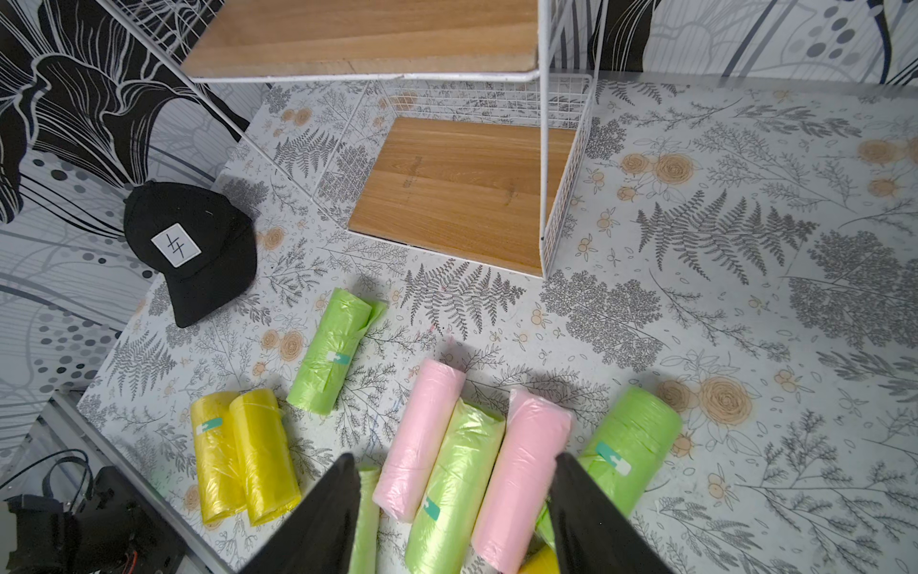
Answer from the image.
**Is the separation between the pink plastic roll at (438, 385) and the tool tip below 100 millimetres?**
No.

**how far sideways is the light green roll at (629, 445) from the tool tip
I need it in millimeters. Reply in plain English.**
My estimate is 143 millimetres to the right.

**How far is the light green roll at (629, 445) from where the picture was taken, in millimeters? Reply in plain English.**
Approximately 265 millimetres.

